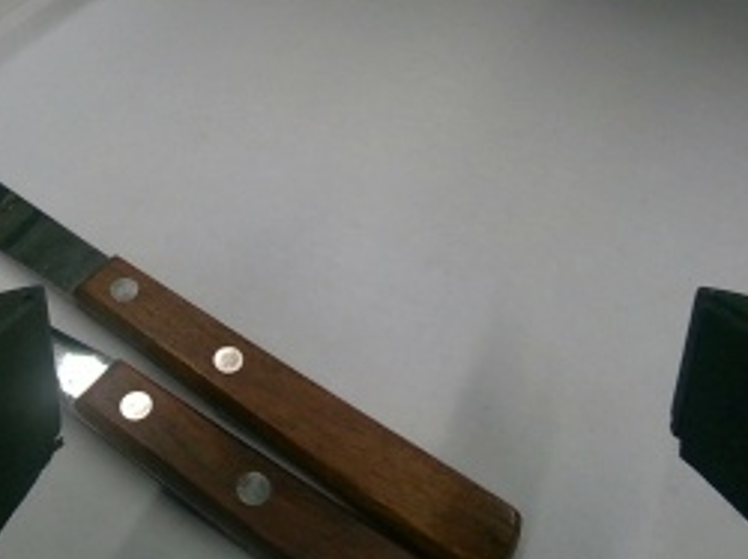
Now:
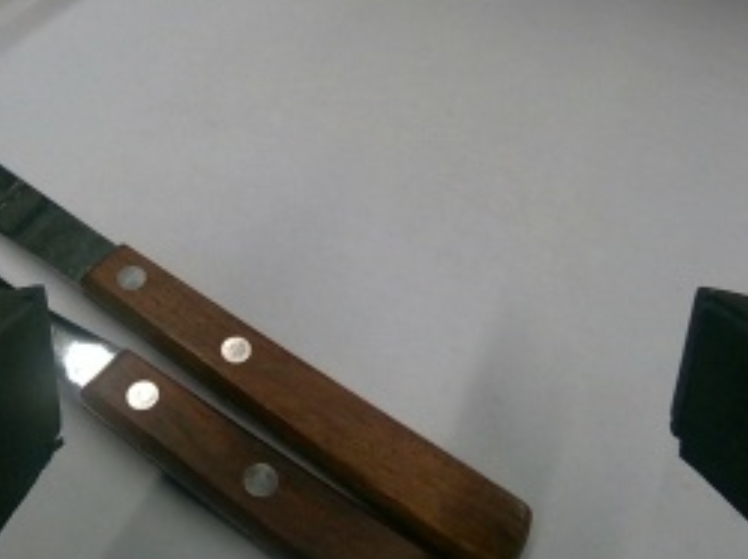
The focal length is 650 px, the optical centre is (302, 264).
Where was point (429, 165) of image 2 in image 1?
[418, 176]
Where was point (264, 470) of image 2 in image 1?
[257, 479]
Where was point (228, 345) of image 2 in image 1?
[221, 355]
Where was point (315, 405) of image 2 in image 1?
[307, 413]
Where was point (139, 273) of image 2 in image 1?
[131, 285]
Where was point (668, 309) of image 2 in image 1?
[656, 315]
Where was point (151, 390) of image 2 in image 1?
[144, 400]
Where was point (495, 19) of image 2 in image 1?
[482, 31]
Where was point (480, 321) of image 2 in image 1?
[469, 329]
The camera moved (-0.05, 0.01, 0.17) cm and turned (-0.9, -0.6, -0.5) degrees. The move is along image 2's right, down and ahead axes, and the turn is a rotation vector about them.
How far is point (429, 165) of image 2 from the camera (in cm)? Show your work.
Match in image 1: (418, 176)
Lens distortion: small
With the camera's turn undone = (418, 176) rotated by (0.9, 0.6, 0.5) degrees = (426, 166)
Disparity in x = 426 - 429 = -3 px, too small to triangulate
Estimated depth ~ 17.6 cm
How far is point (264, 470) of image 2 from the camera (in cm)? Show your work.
Match in image 1: (257, 479)
Lens distortion: small
With the camera's turn undone = (257, 479) rotated by (0.9, 0.6, 0.5) degrees = (262, 467)
Disparity in y = 467 - 470 = -3 px, too small to triangulate
Estimated depth ~ 11.2 cm
